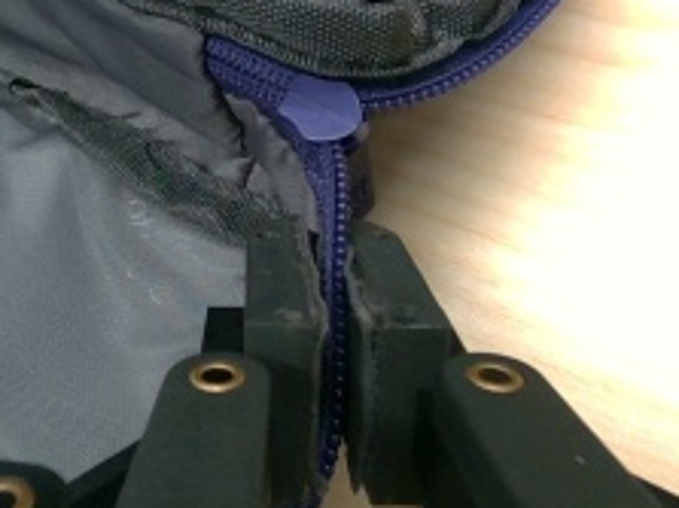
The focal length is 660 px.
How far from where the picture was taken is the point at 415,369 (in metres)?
0.079

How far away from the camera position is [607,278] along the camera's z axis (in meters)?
0.176

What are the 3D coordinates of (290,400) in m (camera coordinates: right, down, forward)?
(-0.006, 0.017, 0.078)

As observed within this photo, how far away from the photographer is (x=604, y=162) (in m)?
0.186

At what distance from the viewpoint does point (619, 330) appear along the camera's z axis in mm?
171

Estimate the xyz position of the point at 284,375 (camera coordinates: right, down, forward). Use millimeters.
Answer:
(-7, 14, 78)

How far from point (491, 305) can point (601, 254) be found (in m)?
0.031

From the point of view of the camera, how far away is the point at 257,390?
6.8cm

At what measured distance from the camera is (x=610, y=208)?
182mm

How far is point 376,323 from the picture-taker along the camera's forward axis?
0.079m

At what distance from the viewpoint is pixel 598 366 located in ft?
0.553

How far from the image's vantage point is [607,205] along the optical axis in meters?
0.182

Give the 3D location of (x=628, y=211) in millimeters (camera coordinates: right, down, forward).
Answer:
(74, -11, 181)
